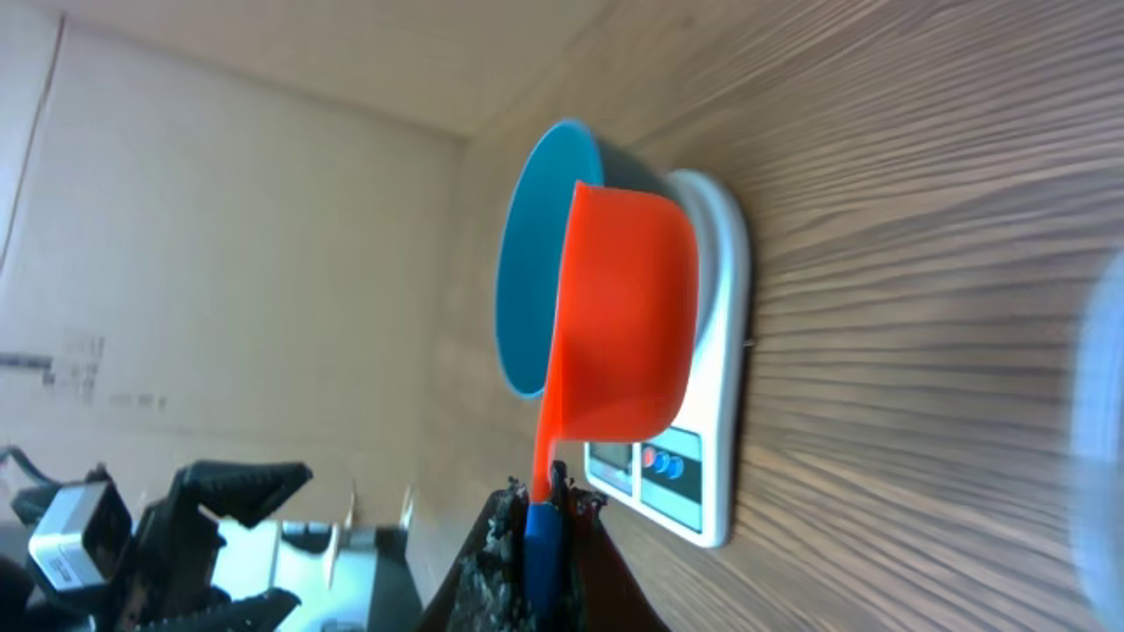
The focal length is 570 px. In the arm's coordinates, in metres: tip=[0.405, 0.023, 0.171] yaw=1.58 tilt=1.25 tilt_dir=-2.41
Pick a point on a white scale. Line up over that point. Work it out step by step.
White scale: at (664, 474)
Going straight down, the gripper lands at: (1096, 529)
Offset right in the image ≈ -0.198 m
Offset up in the image ≈ 0.031 m
Image right, in the arm's axes = (cos(yaw), sin(yaw)) = (cos(1.58), sin(1.58)) = (-0.009, 1.000)
Image up, in the arm's axes = (-sin(yaw), cos(yaw)) = (-1.000, -0.009)
Move = offset right × image right + offset up × image up = -0.198 × (-0.009, 1.000) + 0.031 × (-1.000, -0.009) = (-0.029, -0.198) m
Target = tip + move = (0.405, 0.023) + (-0.029, -0.198) = (0.376, -0.175) m
Distance to move = √((-0.029)² + (-0.198)²) = 0.200 m
Lined up before moving (within 0.02 m)? 0.200 ≥ 0.02, so no
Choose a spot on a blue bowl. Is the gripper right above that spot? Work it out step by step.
Blue bowl: at (571, 158)
Going straight down, the gripper lands at: (1096, 529)
Offset right in the image ≈ -0.186 m
Offset up in the image ≈ 0.227 m
Image right, in the arm's axes = (cos(yaw), sin(yaw)) = (cos(1.58), sin(1.58)) = (-0.009, 1.000)
Image up, in the arm's axes = (-sin(yaw), cos(yaw)) = (-1.000, -0.009)
Move = offset right × image right + offset up × image up = -0.186 × (-0.009, 1.000) + 0.227 × (-1.000, -0.009) = (-0.225, -0.188) m
Target = tip + move = (0.405, 0.023) + (-0.225, -0.188) = (0.180, -0.165) m
Distance to move = √((-0.225)² + (-0.188)²) = 0.293 m
Lined up (within 0.02 m)? 0.293 ≥ 0.02, so no
